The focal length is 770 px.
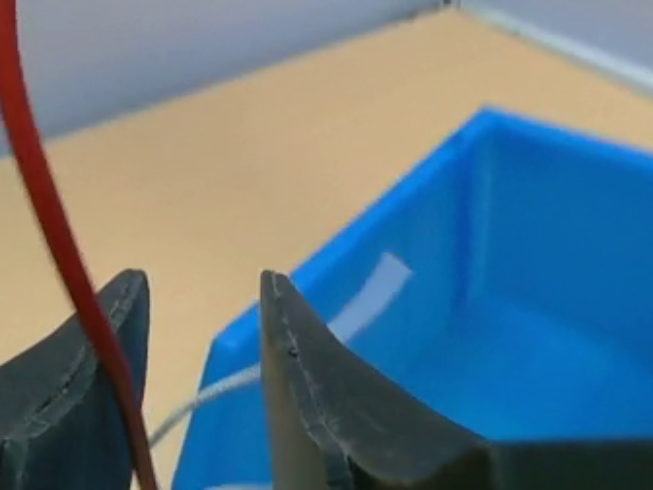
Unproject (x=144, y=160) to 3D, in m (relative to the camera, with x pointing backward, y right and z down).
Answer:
(-0.556, -0.135, -0.062)

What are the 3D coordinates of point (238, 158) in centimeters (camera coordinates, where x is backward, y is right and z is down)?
(-55.4, -6.5, -6.3)

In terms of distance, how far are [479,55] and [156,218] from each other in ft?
1.040

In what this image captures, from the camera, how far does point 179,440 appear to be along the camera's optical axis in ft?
1.213

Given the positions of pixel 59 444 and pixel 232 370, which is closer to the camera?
pixel 59 444

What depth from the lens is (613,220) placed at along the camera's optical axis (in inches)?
14.79

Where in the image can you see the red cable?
(16, 74)

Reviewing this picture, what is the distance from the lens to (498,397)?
1.266 feet

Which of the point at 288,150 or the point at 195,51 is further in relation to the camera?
the point at 195,51

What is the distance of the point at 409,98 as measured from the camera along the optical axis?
1.993 feet

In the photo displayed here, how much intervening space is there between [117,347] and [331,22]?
28.02 inches

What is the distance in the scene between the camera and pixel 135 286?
5.25 inches

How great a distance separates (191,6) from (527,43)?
297 millimetres

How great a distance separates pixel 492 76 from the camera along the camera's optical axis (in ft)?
2.050

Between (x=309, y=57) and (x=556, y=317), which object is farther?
(x=309, y=57)

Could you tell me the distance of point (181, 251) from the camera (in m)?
0.478

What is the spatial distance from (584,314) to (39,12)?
1.582 feet

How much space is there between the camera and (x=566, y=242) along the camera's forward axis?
40.2 centimetres
